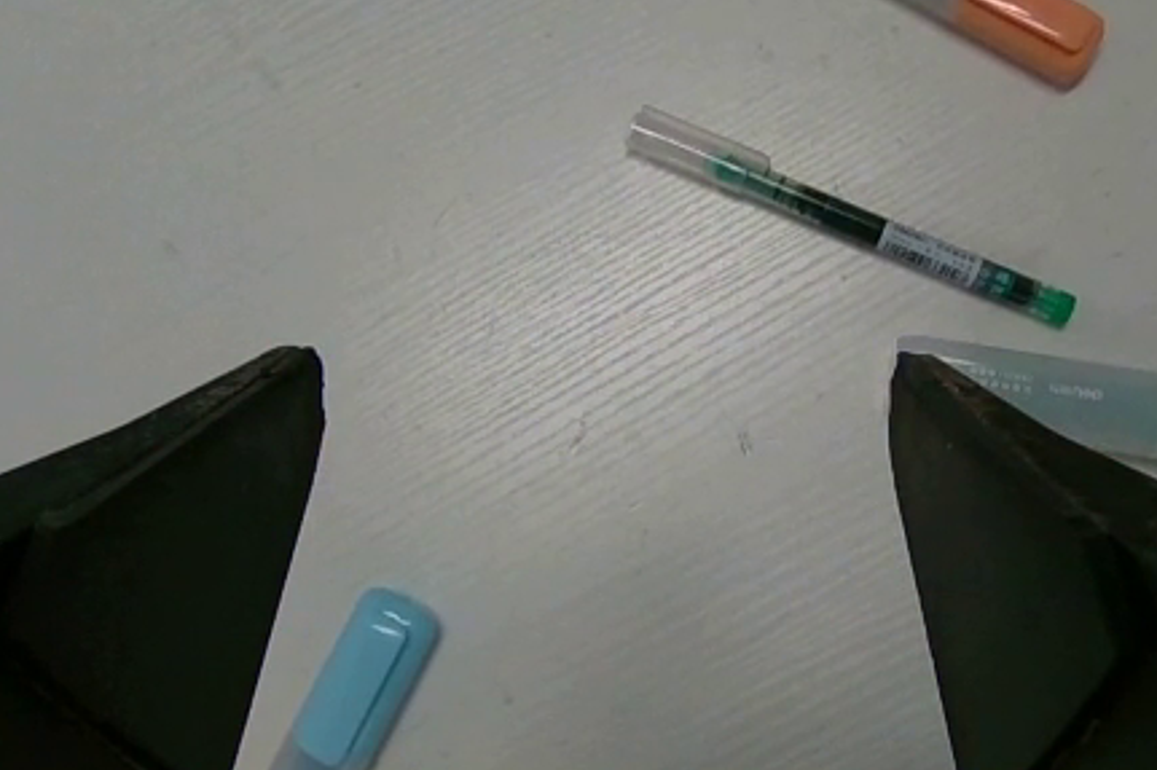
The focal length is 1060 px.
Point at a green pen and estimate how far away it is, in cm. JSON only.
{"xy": [661, 138], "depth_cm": 33.1}
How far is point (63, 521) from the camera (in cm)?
8.6
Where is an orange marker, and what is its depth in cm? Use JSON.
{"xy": [1018, 17], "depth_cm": 31.7}
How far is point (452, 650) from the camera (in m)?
0.300
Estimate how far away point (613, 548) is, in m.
0.304
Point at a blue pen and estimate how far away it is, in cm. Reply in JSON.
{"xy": [385, 642], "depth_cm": 28.9}
